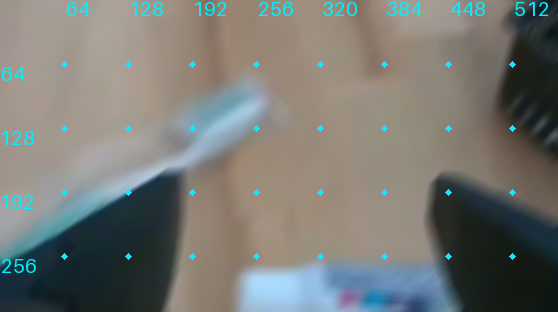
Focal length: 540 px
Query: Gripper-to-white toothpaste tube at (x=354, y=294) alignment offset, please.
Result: Move the gripper 1.8 cm right and 6.5 cm down.
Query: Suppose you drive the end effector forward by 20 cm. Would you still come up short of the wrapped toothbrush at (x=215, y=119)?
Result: No.
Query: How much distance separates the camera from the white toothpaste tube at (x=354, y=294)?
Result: That's 17.4 cm.
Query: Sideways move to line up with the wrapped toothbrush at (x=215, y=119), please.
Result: Maybe 3.2 cm left.
